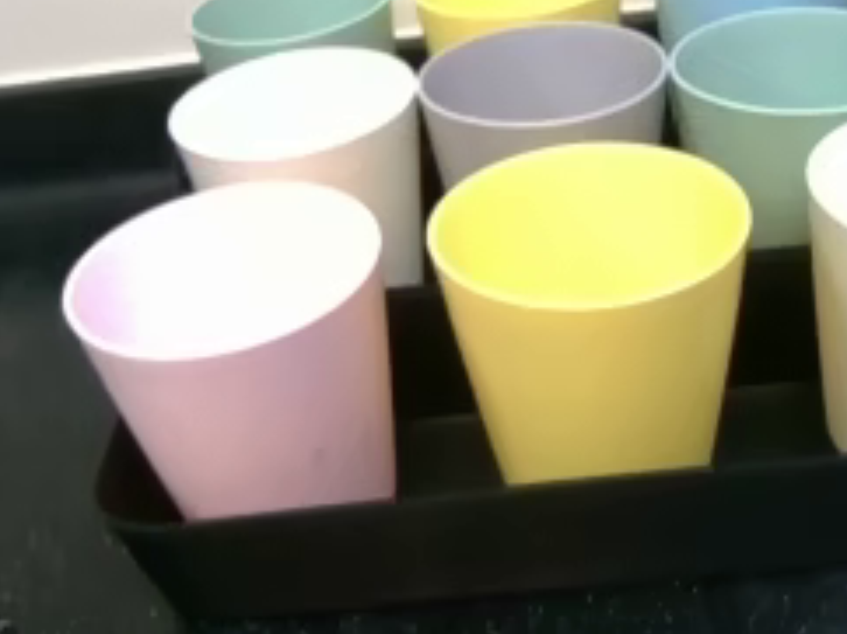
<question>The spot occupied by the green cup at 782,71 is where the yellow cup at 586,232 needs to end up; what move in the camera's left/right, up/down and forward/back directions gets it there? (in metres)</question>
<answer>0.070 meters right, then 0.061 meters up, then 0.073 meters forward.</answer>
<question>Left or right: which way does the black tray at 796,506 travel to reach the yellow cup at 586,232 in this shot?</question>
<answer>Left.</answer>
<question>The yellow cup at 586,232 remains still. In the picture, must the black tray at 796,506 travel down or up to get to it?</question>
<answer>Up.</answer>
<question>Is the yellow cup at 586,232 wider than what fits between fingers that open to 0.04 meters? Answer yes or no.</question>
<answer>Yes.</answer>
